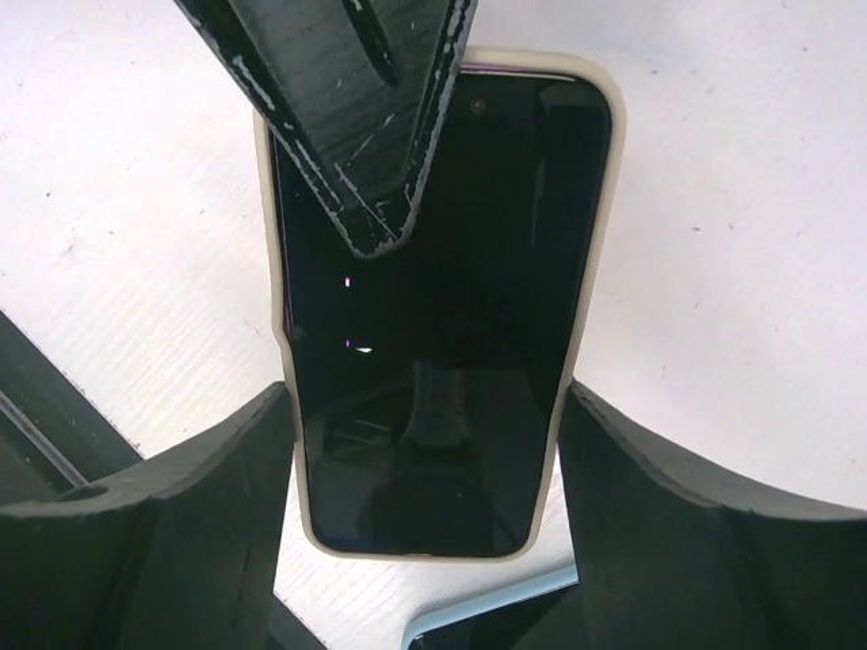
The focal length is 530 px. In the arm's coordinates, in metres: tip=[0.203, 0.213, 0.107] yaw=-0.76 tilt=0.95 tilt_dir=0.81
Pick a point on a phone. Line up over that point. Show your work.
Phone: pixel (428, 352)
Going straight down, the gripper lands at: (430, 394)
Gap right in the image ≈ 0.000 m
Gap up in the image ≈ 0.011 m
Image right, in the arm's axes = (cos(yaw), sin(yaw)) = (cos(-0.76), sin(-0.76)) = (0.725, -0.689)
Image up, in the arm's axes = (-sin(yaw), cos(yaw)) = (0.689, 0.725)
Move = gap right × image right + gap up × image up = 0.000 × (0.725, -0.689) + 0.011 × (0.689, 0.725) = (0.008, 0.008) m
New position = tip + move = (0.203, 0.213) + (0.008, 0.008) = (0.211, 0.221) m
Length of the move = √(0.008² + 0.008²) = 0.011 m
Lined up already (within 0.02 m)? 0.011 < 0.02, so yes
